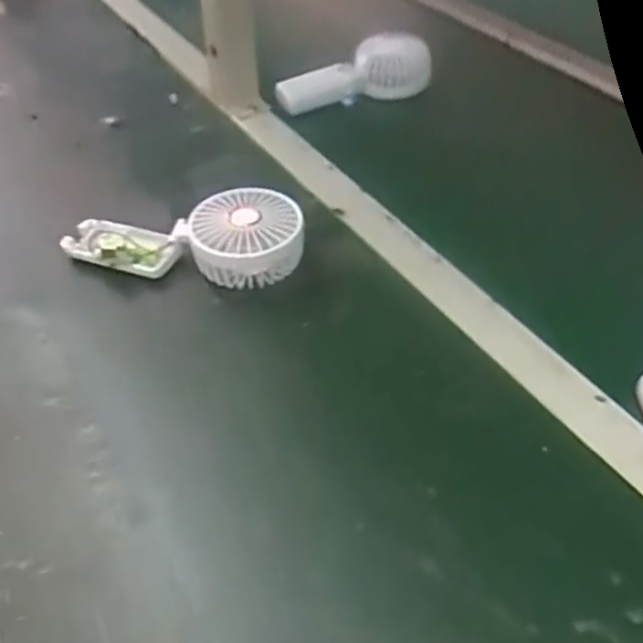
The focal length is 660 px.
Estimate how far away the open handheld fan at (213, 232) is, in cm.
51.9
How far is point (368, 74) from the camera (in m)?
0.716
